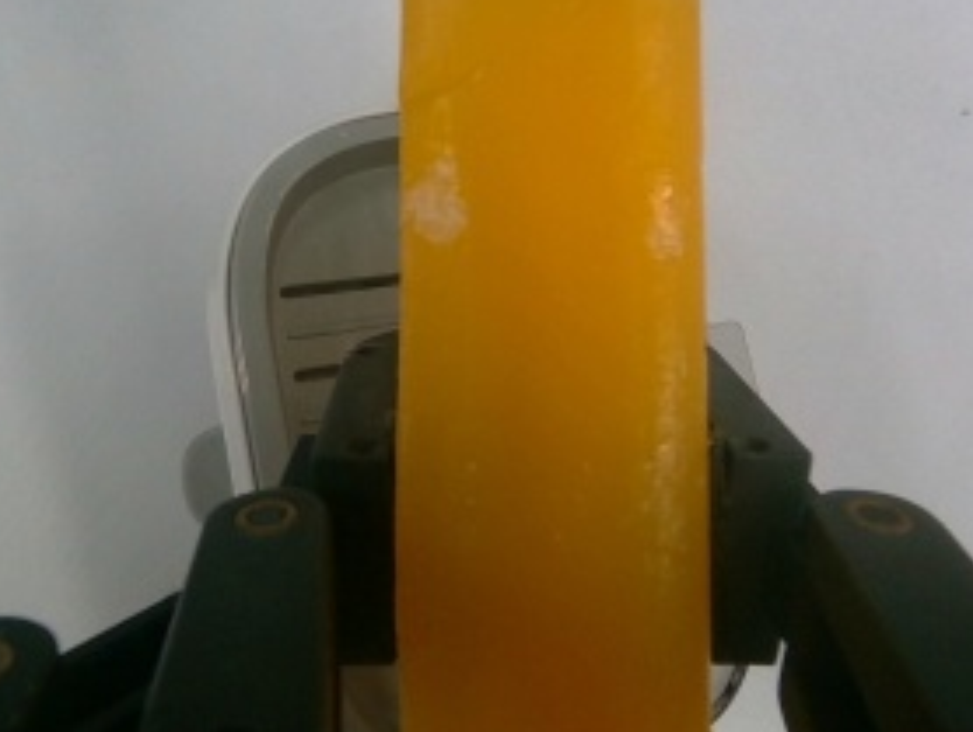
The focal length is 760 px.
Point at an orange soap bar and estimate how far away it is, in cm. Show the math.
Position in the image: (551, 499)
Edges: (404, 350), (701, 350)
Size in the image = 701 - 404 = 297 px
Real size ~ 2.8 cm
Depth = focal length * real size / size in the image = 760 * 2.8 / 297 = 7.2 cm
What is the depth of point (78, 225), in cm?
18.8
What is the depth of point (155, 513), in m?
0.182
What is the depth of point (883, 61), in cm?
20.3
